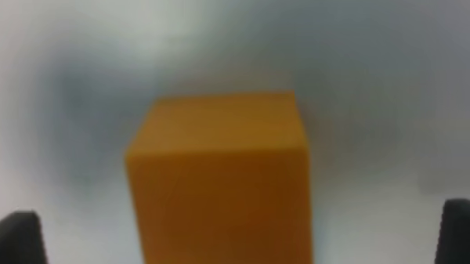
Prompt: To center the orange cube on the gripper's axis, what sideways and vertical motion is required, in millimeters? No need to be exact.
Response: 2 mm to the left / 10 mm up.

